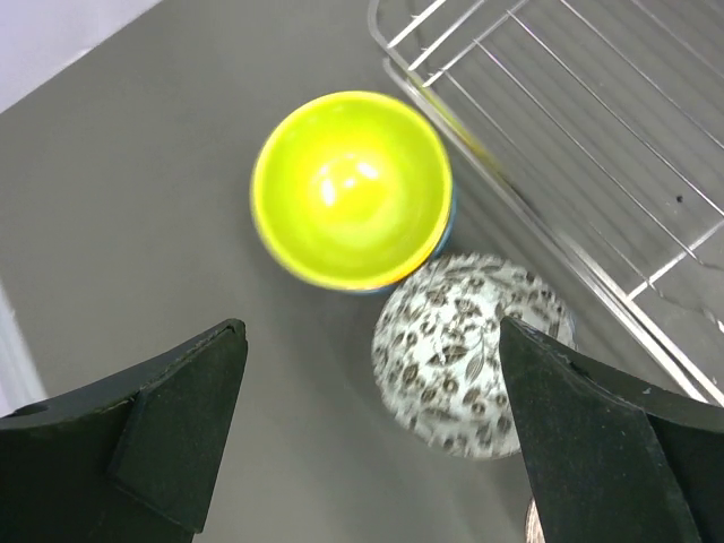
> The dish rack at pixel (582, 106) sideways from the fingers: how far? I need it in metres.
0.15 metres right or so.
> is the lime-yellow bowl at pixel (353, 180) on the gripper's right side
No
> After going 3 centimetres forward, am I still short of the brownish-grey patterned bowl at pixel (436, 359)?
Yes
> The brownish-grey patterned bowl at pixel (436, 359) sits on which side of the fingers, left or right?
Pretty sure it's right.
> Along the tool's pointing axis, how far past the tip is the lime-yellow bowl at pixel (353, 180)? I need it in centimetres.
Estimated 14 centimetres.
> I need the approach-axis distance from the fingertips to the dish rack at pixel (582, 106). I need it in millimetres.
208 millimetres or so.
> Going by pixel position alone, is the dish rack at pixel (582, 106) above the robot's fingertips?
Yes.
